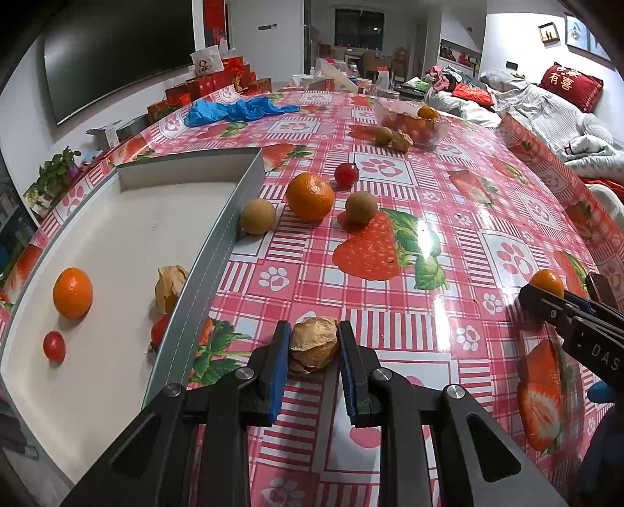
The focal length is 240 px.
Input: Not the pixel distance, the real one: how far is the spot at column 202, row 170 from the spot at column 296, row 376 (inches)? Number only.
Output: 8.6
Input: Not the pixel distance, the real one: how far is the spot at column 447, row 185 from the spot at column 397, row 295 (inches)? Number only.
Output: 7.0
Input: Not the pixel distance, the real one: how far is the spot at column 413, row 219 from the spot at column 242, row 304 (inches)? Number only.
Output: 6.0
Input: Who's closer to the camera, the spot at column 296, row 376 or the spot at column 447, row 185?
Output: spot at column 296, row 376
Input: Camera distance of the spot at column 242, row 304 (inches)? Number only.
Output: 5.5
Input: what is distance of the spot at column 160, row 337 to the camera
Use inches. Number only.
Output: 4.0
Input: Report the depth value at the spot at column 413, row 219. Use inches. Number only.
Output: 7.6
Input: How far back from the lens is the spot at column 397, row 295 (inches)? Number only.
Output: 5.7
